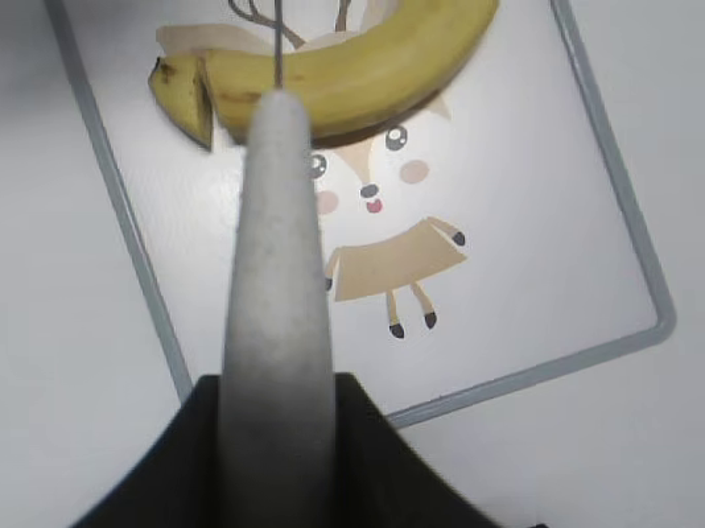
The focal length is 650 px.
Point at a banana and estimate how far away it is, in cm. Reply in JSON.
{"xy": [174, 82], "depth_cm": 28.2}
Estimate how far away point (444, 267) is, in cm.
29.5
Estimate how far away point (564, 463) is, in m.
0.297
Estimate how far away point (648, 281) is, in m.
0.291
